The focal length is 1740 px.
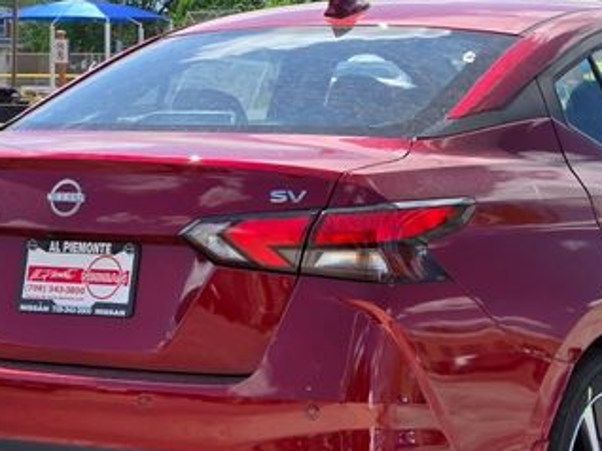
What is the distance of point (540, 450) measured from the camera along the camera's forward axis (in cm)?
420

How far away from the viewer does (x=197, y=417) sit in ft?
13.0

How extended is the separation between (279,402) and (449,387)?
0.40 m

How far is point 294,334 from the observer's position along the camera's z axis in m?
3.92

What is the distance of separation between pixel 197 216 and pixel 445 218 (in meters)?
0.58

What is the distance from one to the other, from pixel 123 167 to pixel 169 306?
0.36 m

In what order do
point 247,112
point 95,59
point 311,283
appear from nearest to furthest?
point 311,283, point 247,112, point 95,59

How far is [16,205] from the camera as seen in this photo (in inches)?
168

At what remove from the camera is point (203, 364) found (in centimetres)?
402

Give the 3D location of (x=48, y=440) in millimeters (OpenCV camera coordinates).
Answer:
(-590, 503, 4130)

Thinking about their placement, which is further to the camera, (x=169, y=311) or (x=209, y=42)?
(x=209, y=42)

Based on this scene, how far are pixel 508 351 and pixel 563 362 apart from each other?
207mm

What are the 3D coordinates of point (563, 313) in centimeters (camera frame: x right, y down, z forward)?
(64, 22, 426)

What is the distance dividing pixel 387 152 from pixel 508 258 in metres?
0.39

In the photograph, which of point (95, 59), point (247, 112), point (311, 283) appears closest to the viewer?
point (311, 283)

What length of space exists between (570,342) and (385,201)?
2.15ft

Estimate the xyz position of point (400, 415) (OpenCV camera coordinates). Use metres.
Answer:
(0.22, 0.43, 3.92)

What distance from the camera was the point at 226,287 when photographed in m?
4.00

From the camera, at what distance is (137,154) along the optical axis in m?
4.18

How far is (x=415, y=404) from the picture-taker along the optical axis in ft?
12.9

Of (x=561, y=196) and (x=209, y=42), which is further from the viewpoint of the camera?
(x=209, y=42)

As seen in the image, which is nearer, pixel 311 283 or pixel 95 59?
pixel 311 283

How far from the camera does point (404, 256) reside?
13.0ft
